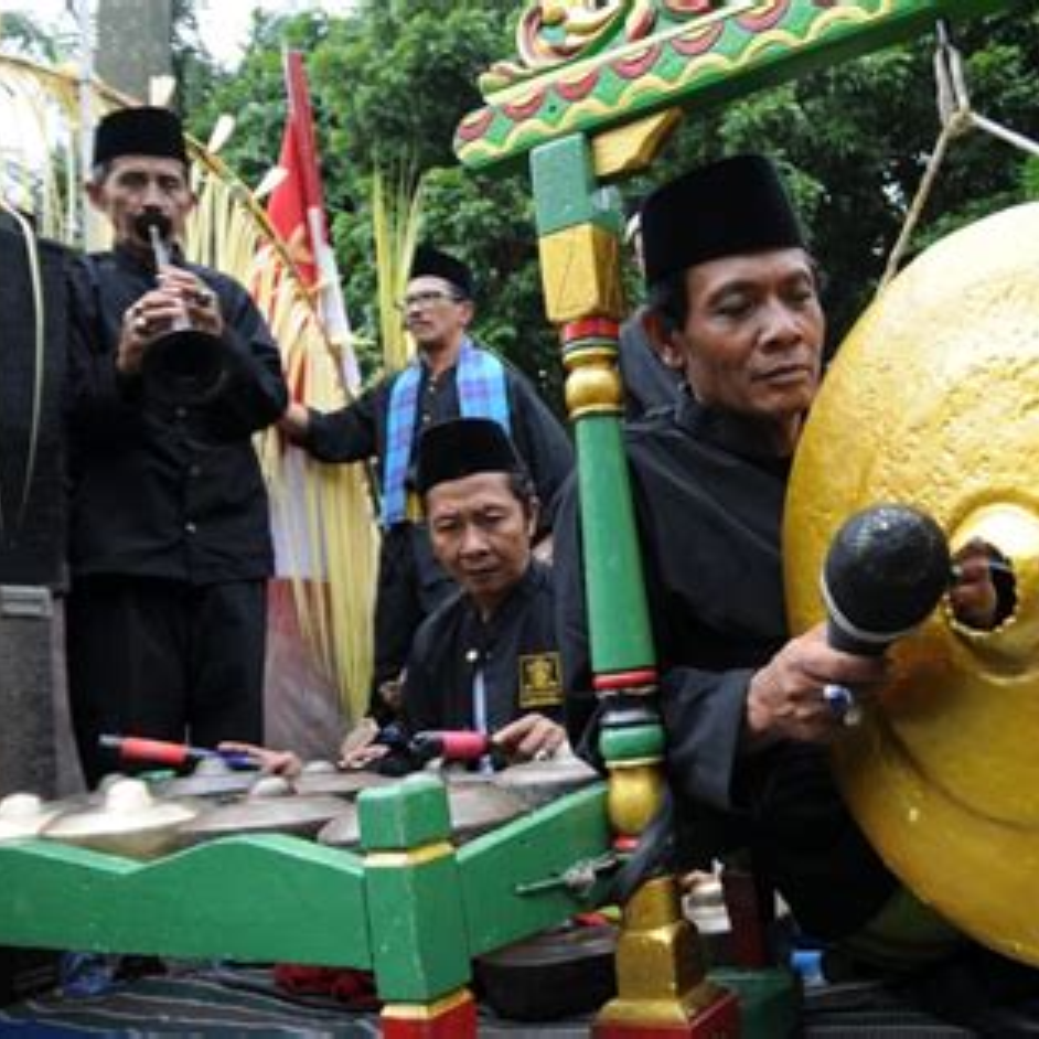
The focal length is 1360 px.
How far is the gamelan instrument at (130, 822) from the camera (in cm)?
157.6
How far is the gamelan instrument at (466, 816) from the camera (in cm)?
150.5
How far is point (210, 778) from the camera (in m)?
1.828
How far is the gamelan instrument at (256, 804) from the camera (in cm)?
152.5
